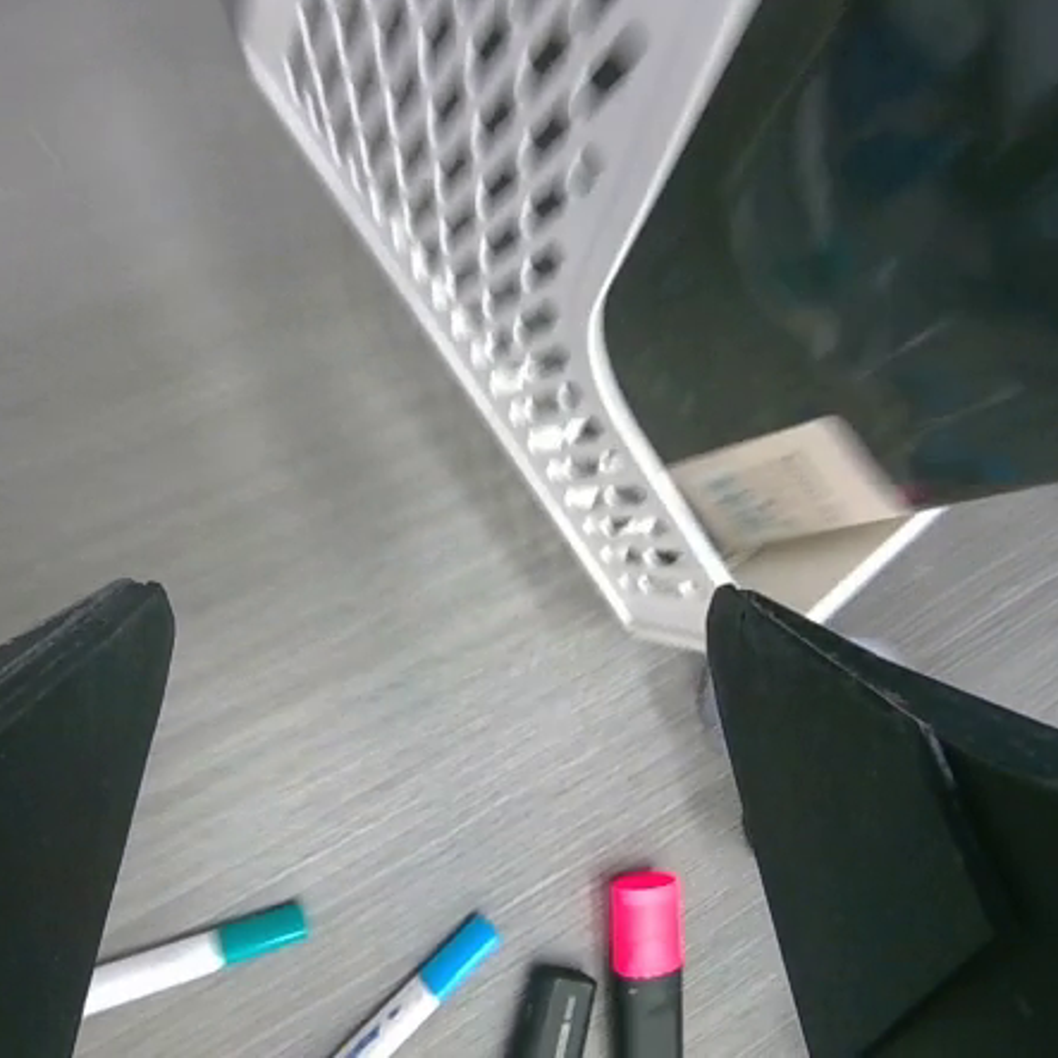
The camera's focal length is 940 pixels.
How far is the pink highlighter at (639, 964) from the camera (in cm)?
35.4
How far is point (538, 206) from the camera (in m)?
0.237
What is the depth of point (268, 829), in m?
0.321
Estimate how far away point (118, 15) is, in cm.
31.9
